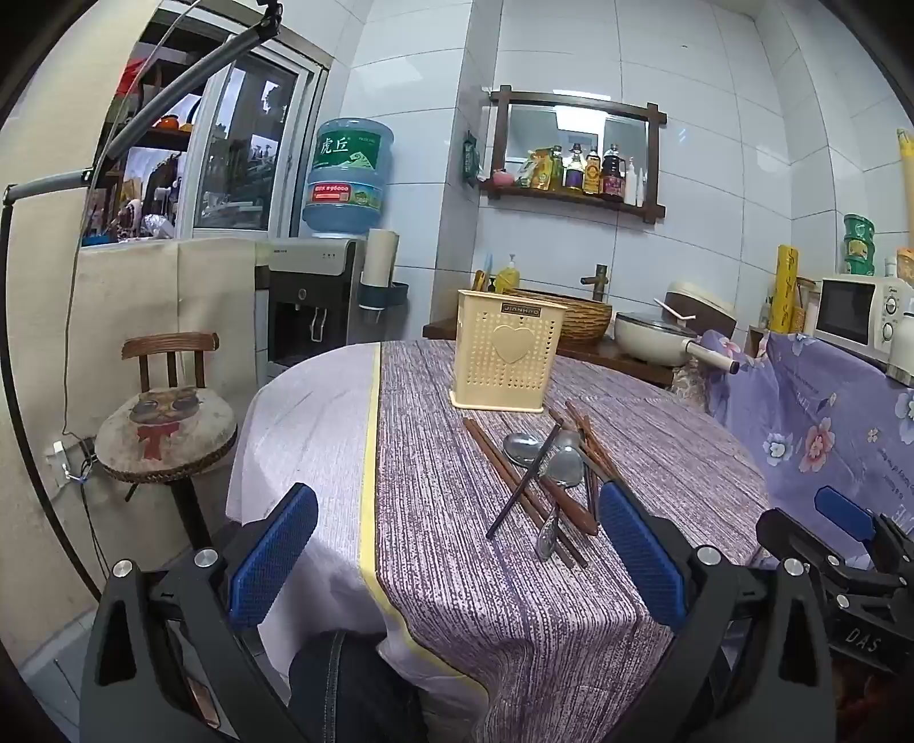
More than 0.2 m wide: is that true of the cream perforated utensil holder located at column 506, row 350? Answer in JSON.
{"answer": false}

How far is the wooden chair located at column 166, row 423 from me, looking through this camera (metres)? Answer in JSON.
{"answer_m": 0.478}

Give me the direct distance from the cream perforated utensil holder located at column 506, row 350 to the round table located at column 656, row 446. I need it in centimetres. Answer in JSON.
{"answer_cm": 24.7}

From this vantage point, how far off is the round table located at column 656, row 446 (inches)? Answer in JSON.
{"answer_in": 16.5}

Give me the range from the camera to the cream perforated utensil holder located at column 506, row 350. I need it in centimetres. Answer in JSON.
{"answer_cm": 45.4}

